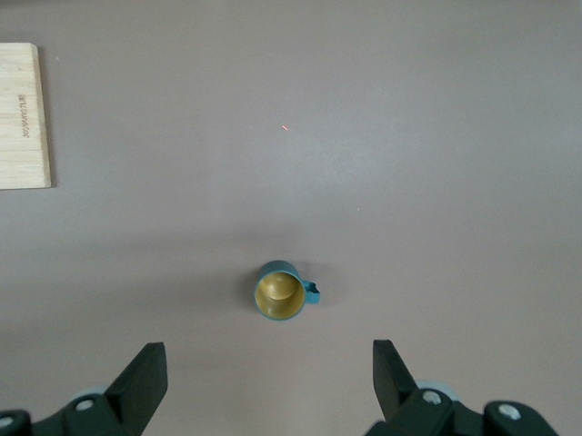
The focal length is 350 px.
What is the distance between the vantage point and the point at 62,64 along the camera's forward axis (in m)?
0.59

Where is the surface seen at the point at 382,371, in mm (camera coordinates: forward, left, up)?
(134, -34, -58)

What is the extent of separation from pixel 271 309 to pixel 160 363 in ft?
1.55

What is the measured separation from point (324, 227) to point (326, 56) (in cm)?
29.9

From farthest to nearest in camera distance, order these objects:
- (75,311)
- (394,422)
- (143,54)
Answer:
(75,311) > (143,54) > (394,422)

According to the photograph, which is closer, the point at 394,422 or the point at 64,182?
the point at 394,422

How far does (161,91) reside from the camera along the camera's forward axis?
60.3cm

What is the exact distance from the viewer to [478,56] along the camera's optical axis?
2.028ft

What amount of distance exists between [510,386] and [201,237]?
663 mm

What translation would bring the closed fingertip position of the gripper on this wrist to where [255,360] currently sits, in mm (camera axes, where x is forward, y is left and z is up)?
(493, 61, -204)

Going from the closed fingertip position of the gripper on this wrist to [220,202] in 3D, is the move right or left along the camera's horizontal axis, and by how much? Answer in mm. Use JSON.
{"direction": "left", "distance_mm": 118}

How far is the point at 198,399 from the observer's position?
25.98 inches

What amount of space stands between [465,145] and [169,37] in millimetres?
552

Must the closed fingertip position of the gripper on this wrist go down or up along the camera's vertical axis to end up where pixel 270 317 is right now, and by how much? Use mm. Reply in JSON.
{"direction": "down", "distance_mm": 106}

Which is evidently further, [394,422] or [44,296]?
[44,296]

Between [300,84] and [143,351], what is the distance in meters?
0.56

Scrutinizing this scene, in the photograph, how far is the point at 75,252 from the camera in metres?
0.62

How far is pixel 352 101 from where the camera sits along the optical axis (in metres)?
0.62

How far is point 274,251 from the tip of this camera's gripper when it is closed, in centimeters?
47.5

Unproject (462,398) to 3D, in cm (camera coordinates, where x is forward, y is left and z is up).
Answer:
(68.2, -33.1, -35.1)

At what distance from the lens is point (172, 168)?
24.28 inches

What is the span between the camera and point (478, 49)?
2.024 feet

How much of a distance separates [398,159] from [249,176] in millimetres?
269

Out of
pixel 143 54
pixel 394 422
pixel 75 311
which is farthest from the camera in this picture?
pixel 75 311

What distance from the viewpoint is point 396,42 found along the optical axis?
610mm

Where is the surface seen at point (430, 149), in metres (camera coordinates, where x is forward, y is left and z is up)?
(0.631, -0.247, 0.126)

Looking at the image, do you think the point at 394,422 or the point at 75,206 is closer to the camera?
the point at 394,422
